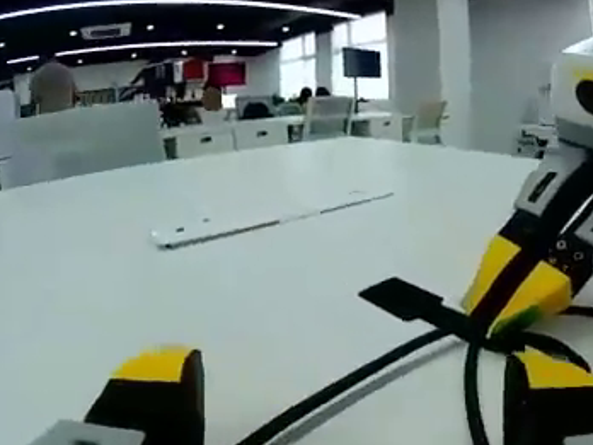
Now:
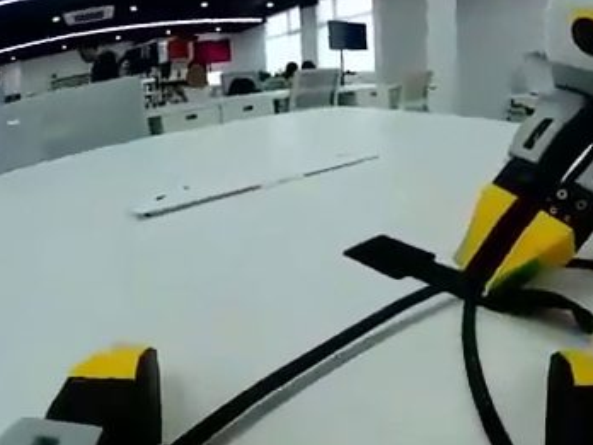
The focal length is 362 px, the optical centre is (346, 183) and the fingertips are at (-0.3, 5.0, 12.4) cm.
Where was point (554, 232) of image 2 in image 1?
[553, 281]
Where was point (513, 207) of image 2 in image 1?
[516, 257]
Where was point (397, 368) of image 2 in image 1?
[405, 404]
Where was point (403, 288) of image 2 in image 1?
[412, 331]
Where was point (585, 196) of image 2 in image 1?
[582, 248]
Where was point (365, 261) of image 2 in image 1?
[377, 303]
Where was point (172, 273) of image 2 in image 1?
[195, 306]
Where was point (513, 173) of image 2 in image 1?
[518, 224]
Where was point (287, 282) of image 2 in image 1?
[304, 320]
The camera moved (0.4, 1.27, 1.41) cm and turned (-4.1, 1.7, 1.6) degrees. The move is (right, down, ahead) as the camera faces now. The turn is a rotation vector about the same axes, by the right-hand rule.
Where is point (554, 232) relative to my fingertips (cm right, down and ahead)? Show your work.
Match in image 1: (553, 281)
Lens distortion: too large to triangulate
Depth by eye ≈ 14.1 cm
Right of the camera ≈ 9.2 cm
Down from the camera ≈ 2.2 cm
Offset = (right, down, depth) − fingertips = (9.2, 2.2, 14.1) − (-0.3, 5.0, 12.4) = (9.5, -2.8, 1.7) cm
Between the fingers? no
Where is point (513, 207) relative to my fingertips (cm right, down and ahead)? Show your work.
Match in image 1: (516, 257)
Lens distortion: too large to triangulate
Depth by eye ≈ 16.3 cm
Right of the camera ≈ 8.1 cm
Down from the camera ≈ 1.1 cm
Offset = (right, down, depth) − fingertips = (8.1, 1.1, 16.3) − (-0.3, 5.0, 12.4) = (8.4, -3.9, 3.9) cm
Between the fingers? no
